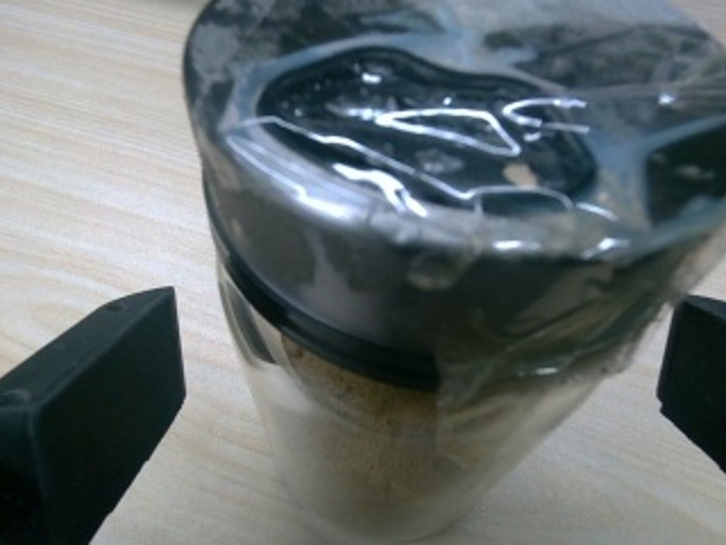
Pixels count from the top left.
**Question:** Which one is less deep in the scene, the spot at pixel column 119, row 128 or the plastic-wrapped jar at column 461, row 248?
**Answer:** The plastic-wrapped jar at column 461, row 248.

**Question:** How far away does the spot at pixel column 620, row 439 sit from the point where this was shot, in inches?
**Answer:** 6.8 in.

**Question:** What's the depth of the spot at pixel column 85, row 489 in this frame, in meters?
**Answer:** 0.064 m.

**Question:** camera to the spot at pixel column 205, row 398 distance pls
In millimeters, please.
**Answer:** 177 mm.

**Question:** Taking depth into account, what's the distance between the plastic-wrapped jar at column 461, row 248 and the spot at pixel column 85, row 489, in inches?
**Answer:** 2.3 in.

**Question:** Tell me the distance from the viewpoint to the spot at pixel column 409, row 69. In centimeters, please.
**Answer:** 5.6 cm.

